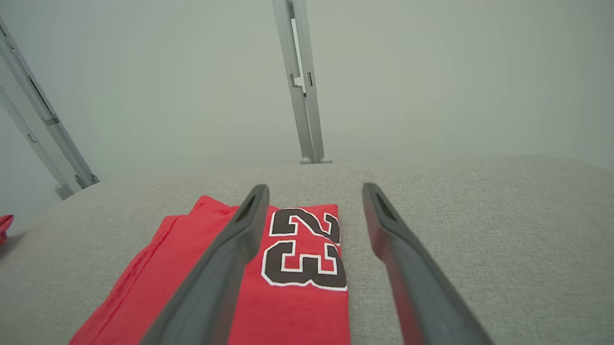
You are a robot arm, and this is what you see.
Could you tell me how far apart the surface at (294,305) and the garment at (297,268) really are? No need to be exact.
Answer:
3 cm
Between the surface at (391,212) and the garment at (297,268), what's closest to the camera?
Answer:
The surface at (391,212)
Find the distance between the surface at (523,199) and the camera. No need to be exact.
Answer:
29 cm
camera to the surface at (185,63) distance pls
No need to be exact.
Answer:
72 cm
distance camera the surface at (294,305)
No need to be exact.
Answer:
19 cm
